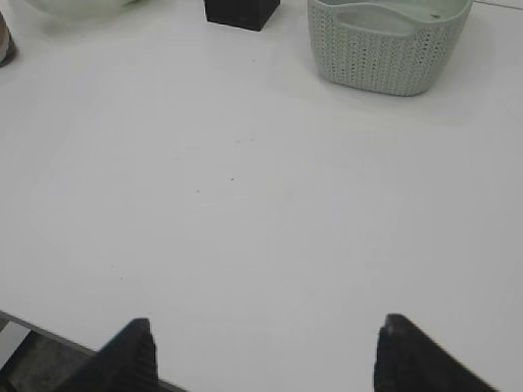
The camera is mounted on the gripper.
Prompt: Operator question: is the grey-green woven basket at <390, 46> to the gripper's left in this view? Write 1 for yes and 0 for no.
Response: 0

